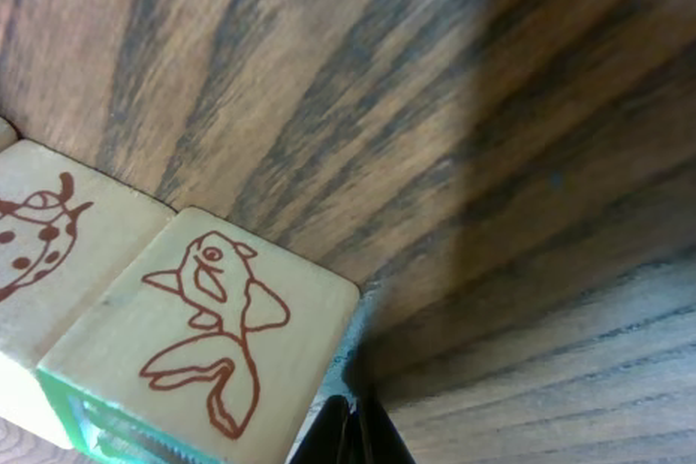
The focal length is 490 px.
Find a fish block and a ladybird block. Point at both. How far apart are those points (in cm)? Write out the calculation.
Fish block: pixel (181, 370), depth ≈ 6.0 cm
Ladybird block: pixel (2, 255), depth ≈ 6.4 cm
Offset across the image ≈ 2.9 cm
Depth offset = 6.4 - 6.0 = 0.4 cm
Total distance = sqrt(offset across the image^2 + depth offset^2) = sqrt(2.9^2 + 0.4^2) = 2.9 cm
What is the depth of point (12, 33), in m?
0.064
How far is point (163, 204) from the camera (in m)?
0.076
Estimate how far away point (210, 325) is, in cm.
6.4
